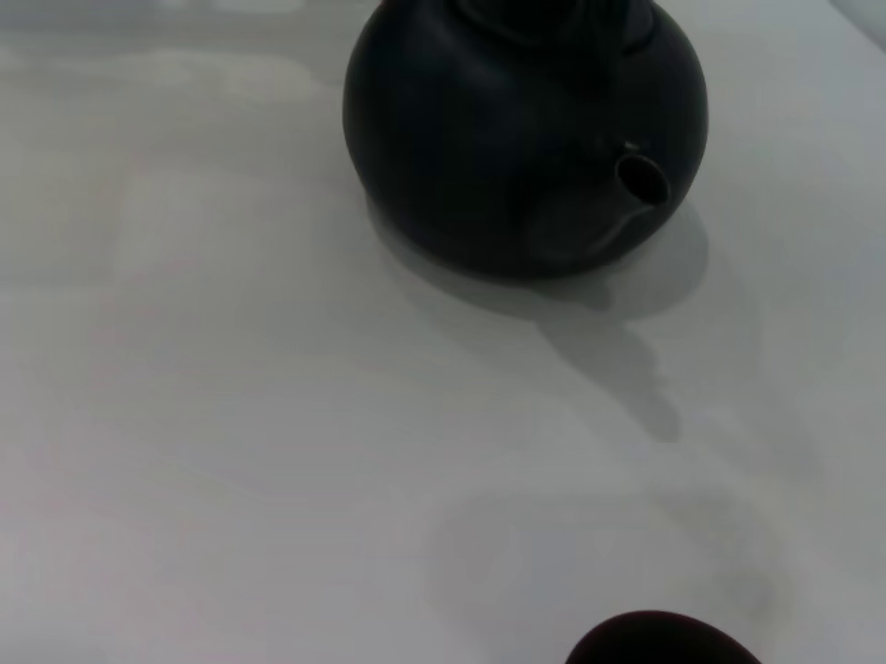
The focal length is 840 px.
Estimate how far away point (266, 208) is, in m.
0.33
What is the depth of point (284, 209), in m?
0.33
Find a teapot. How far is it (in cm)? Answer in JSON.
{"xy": [528, 134], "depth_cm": 25.5}
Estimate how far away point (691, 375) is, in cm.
29.3
